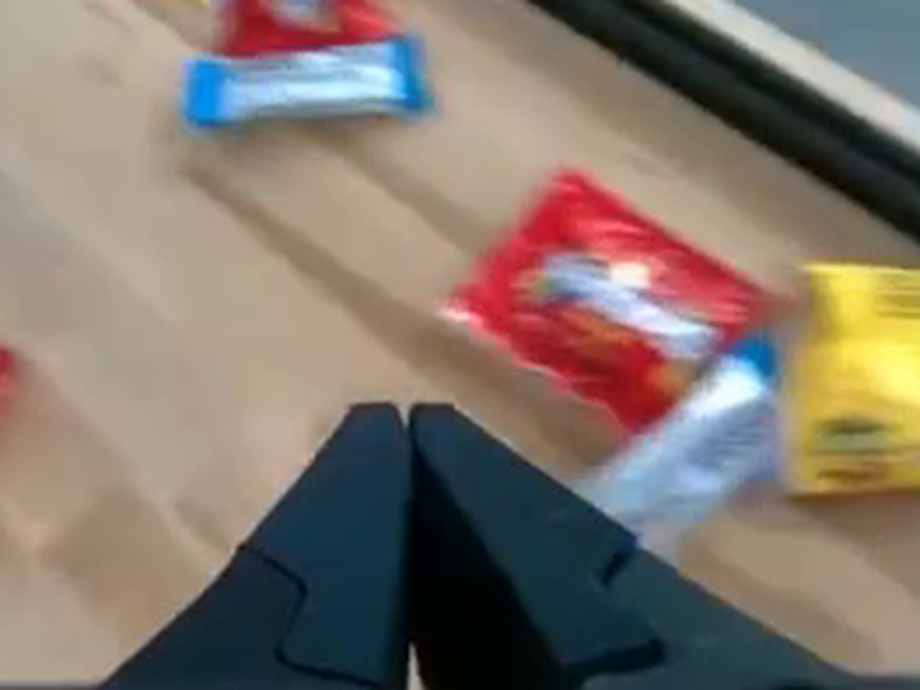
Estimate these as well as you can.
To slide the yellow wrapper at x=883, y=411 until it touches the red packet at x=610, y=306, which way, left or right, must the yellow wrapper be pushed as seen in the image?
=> left
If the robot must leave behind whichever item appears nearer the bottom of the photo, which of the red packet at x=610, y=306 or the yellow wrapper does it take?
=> the red packet
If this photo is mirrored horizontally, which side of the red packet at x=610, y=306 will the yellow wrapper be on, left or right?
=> left
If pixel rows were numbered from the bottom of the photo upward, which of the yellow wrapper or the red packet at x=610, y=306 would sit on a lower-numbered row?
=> the yellow wrapper
